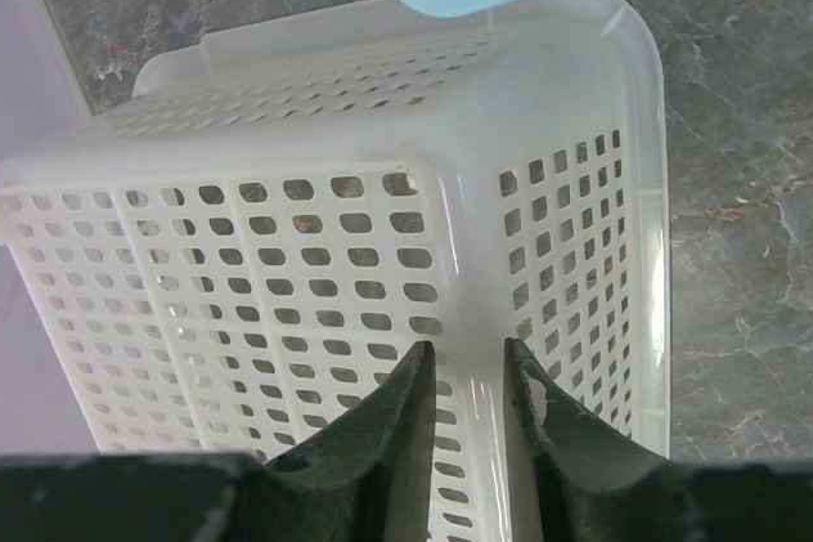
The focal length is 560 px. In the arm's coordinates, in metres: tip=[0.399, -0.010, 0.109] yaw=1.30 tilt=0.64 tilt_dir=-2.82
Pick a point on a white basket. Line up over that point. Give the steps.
White basket: pixel (365, 183)
Where the gripper would land: (468, 352)
Offset right in the image ≈ -0.025 m
Offset up in the image ≈ 0.045 m
Image right, in the arm's axes = (cos(yaw), sin(yaw)) = (cos(1.30), sin(1.30)) = (0.267, 0.964)
Image up, in the arm's axes = (-sin(yaw), cos(yaw)) = (-0.964, 0.267)
Move = offset right * image right + offset up * image up = -0.025 * (0.267, 0.964) + 0.045 * (-0.964, 0.267) = (-0.050, -0.012) m
New position = tip + move = (0.399, -0.010) + (-0.050, -0.012) = (0.349, -0.022) m
Length of the move = sqrt((-0.050)^2 + (-0.012)^2) = 0.051 m
Lined up before moving (within 0.02 m)? 0.051 >= 0.02, so no
